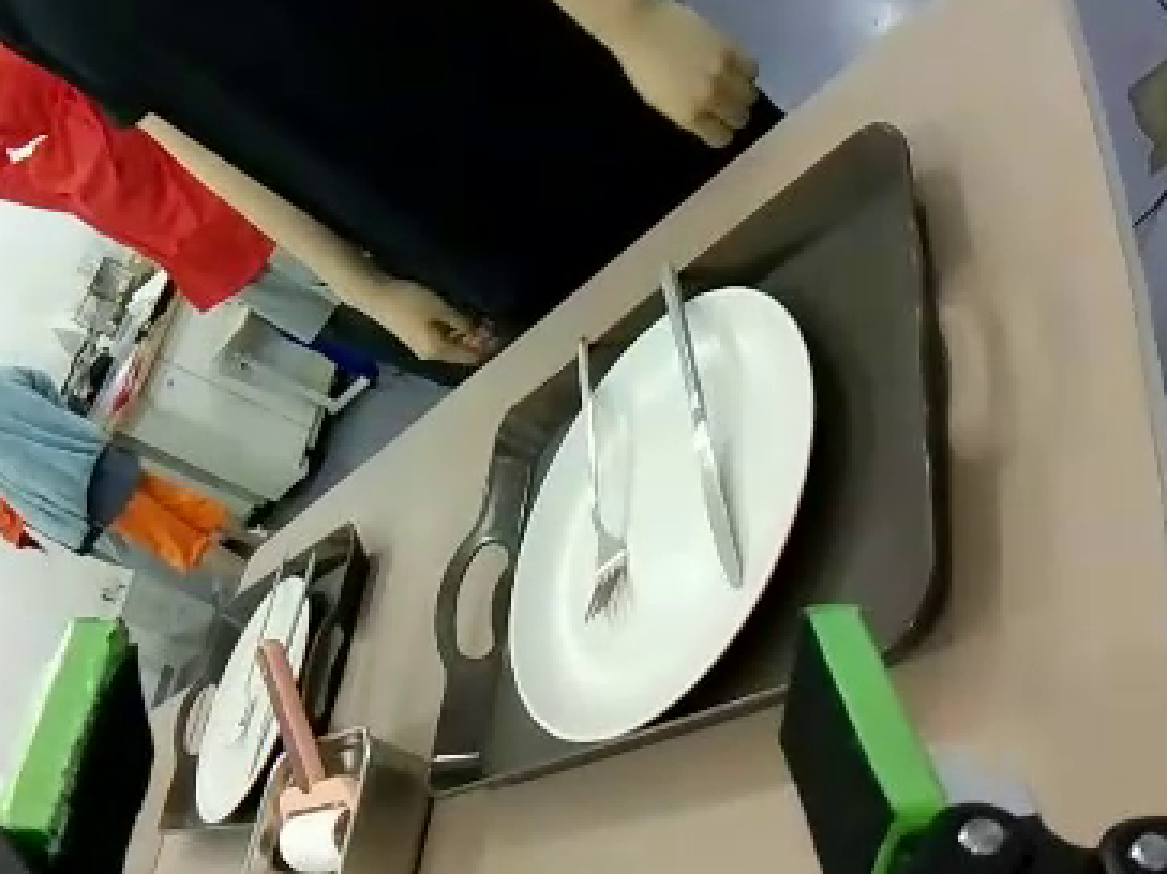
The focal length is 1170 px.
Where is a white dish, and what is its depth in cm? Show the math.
Location: (606, 676)
Edge pixels: (553, 733), (771, 299)
Size in the image = sqrt((771 - 553)**2 + (733 - 299)**2) = 486 px
Real size ~ 25.3 cm
Depth = focal length * real size / size in the image = 1170 * 25.3 / 486 = 60.9 cm
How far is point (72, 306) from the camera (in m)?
5.214
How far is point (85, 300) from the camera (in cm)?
521.7
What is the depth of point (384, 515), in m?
1.049
